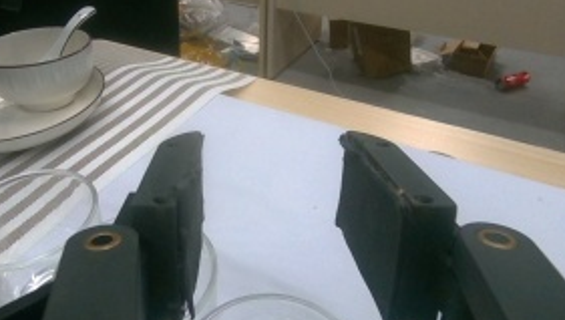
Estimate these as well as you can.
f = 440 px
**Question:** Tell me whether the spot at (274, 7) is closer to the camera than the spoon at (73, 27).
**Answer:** no

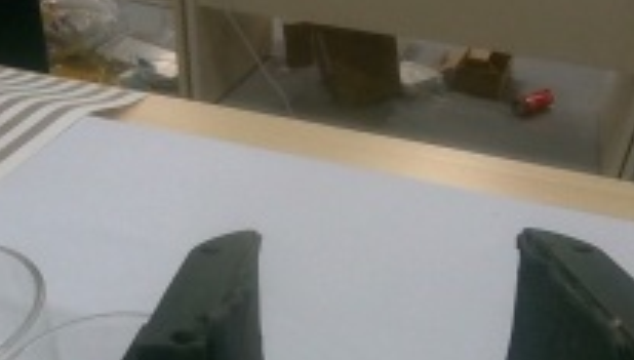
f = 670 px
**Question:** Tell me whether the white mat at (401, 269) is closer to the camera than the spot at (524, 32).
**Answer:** yes

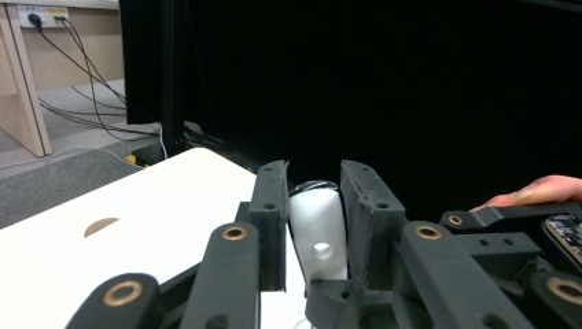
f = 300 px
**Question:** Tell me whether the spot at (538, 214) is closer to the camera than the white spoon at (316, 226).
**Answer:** no

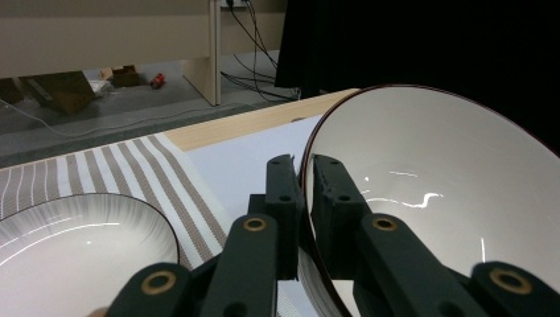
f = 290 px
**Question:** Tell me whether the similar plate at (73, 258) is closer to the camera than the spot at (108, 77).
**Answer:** yes

